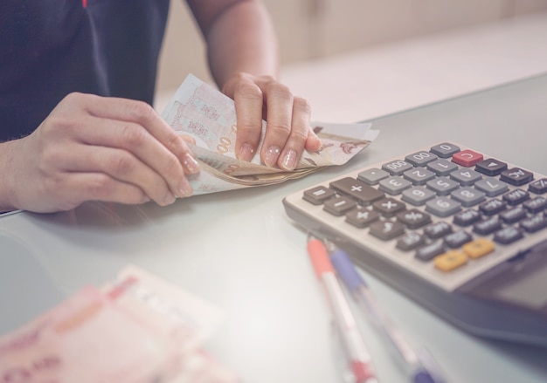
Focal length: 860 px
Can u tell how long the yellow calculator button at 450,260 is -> Around 0.016 meters
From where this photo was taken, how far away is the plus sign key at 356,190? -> Around 0.478 meters
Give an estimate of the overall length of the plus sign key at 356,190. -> Around 0.030 meters
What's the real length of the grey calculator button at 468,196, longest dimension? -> Around 0.019 meters
